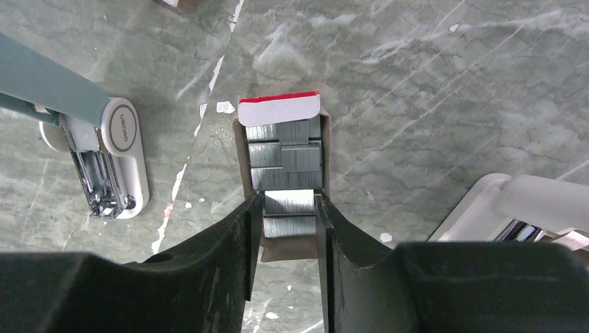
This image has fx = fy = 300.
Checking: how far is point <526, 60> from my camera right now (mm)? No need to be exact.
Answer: I'd say 130 mm.
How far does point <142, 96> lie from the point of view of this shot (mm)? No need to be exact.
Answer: 140 mm or so.
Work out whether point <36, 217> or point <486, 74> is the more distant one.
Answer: I'd go with point <36, 217>.
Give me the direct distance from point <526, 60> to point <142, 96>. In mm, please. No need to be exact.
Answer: I'd say 174 mm.
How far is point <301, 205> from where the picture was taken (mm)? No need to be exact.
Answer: Point <301, 205> sits about 152 mm away.
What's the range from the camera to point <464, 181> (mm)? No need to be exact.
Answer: Roughly 156 mm from the viewpoint.
